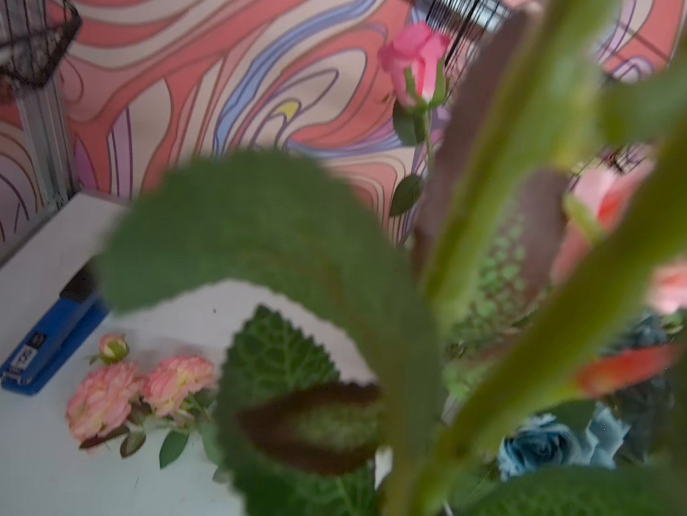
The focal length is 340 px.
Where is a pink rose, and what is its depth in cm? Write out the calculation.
Location: (97, 411)
Opposite edges: (89, 374), (119, 426)
Apparent size = sqrt((119 - 89)**2 + (426 - 374)**2) = 60 px
Real size ~ 5.6 cm
Distance from the camera = focal length * real size / apparent size = 340 * 5.6 / 60 = 31.7 cm
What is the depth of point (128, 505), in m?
0.33
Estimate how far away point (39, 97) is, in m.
0.45
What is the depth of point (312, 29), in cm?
44.7
